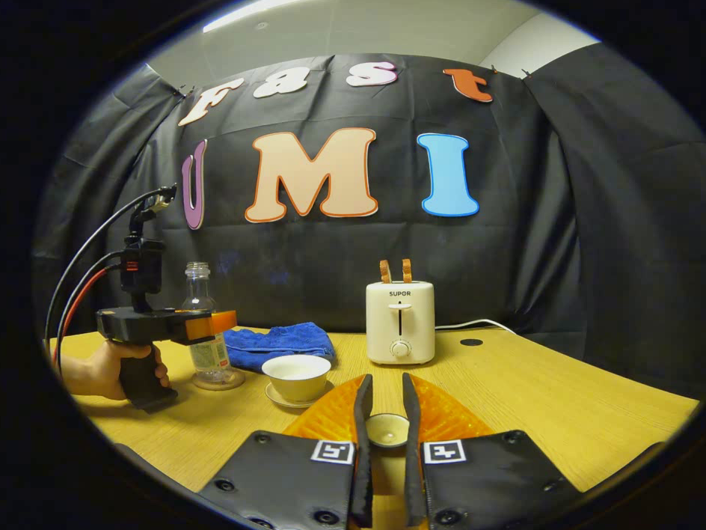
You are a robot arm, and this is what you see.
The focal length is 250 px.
Quick check: how far is the surface at 488,108 from the surface at 229,395 (centimeters)? Answer in a sentence. A straight line from the surface at 488,108 to the surface at 229,395 would be 114.0 cm long.
What is the true 3D distance from the surface at 488,303 to the surface at 259,409 (centimeters)? Answer in a sentence. A straight line from the surface at 488,303 to the surface at 259,409 would be 62.2 cm long.
Distance from camera to the surface at 563,358: does it exceed 60 cm? No.
What distance separates the surface at 327,176 from the camera (centimeters)? Answer in a sentence. Measured from the camera, the surface at 327,176 is 62.4 cm away.
Estimate the distance that separates the surface at 327,176 and the surface at 308,422. In centimeters, please. Answer in a sentence. Going straight from the surface at 327,176 to the surface at 308,422 covers 65.1 cm.
the depth at the surface at 229,395 (centimeters)? Tell me briefly. The surface at 229,395 is at a depth of 25.9 cm.
